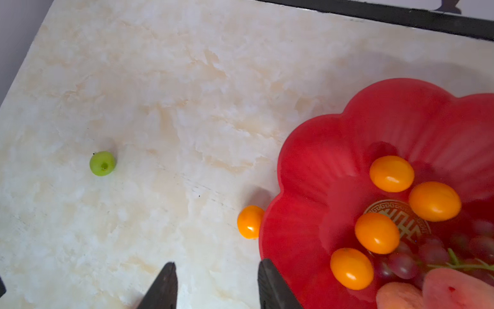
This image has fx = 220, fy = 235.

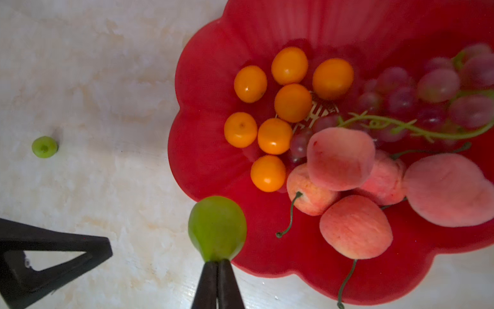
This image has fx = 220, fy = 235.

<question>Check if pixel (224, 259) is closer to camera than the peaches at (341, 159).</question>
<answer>Yes</answer>
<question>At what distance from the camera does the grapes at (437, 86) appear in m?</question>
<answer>0.144 m</answer>
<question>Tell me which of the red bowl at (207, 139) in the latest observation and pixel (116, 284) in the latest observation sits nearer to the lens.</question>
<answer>The red bowl at (207, 139) in the latest observation</answer>
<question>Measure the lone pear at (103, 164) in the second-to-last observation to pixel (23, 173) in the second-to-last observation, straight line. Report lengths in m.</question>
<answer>0.167 m</answer>
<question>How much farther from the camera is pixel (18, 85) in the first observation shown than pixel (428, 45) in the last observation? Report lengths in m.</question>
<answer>0.145 m</answer>
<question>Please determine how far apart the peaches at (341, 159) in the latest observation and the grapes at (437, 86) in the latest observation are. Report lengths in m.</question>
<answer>0.068 m</answer>
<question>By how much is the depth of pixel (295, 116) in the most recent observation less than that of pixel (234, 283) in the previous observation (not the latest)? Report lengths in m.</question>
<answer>0.043 m</answer>
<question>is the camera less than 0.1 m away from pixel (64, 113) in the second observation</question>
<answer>No</answer>
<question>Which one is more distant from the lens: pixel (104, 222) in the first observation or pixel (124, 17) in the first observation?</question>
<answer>Pixel (124, 17) in the first observation</answer>
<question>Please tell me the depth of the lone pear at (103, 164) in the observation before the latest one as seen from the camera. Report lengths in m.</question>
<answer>0.253 m</answer>
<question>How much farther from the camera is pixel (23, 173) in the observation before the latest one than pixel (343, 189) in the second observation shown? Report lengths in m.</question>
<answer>0.139 m</answer>
